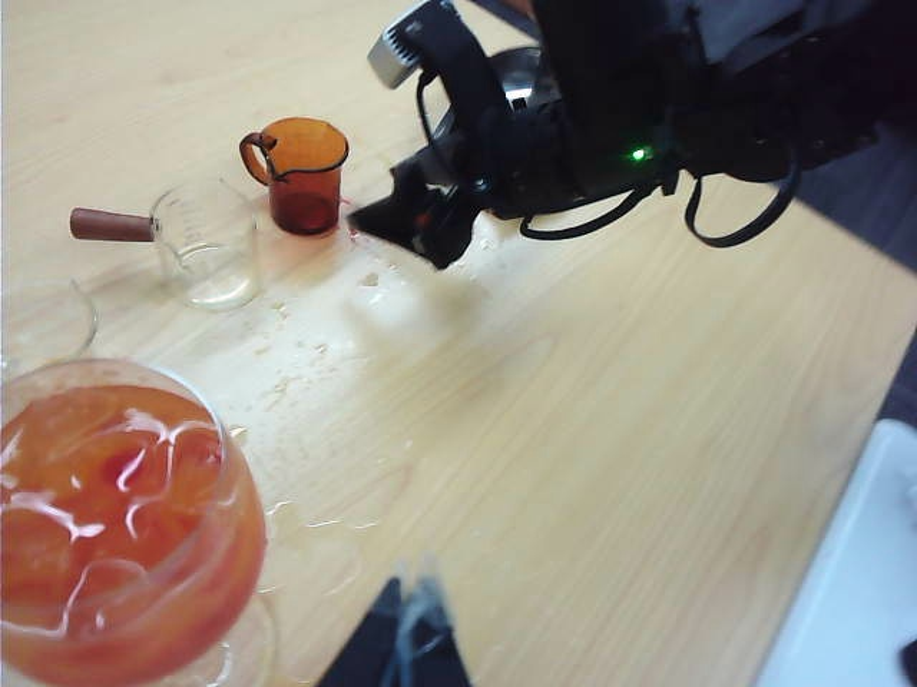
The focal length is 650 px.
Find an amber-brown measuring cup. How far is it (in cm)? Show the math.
Pixel: (304, 150)
Opposite edges: (269, 191), (347, 152)
Apparent size = √((347 − 269)² + (191 − 152)²) = 87 px
Real size ≈ 6.1 cm
Depth = focal length × real size / apparent size = 650 × 6.1 / 87 = 45.6 cm
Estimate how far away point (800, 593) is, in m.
0.392
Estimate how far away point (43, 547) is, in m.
0.157
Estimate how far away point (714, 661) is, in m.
0.357
